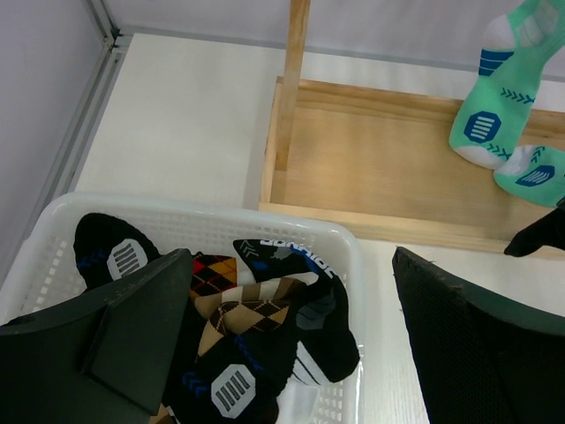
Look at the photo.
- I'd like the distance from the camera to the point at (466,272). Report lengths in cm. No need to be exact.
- About 48 cm.
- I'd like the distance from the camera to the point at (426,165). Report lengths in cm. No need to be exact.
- About 54 cm.
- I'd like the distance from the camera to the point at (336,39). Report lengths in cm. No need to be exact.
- About 64 cm.
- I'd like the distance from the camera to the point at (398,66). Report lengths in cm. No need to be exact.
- About 64 cm.
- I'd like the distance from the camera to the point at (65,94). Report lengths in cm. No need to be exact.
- About 57 cm.
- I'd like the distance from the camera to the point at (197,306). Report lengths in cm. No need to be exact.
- About 39 cm.
